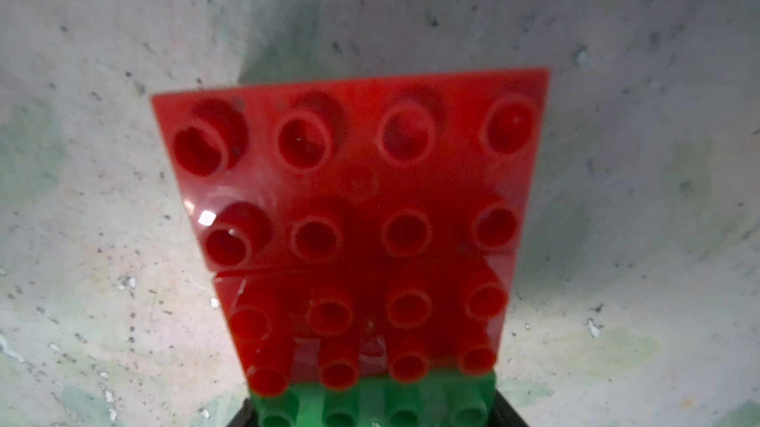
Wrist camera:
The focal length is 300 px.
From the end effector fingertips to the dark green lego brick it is 2.3 centimeters.
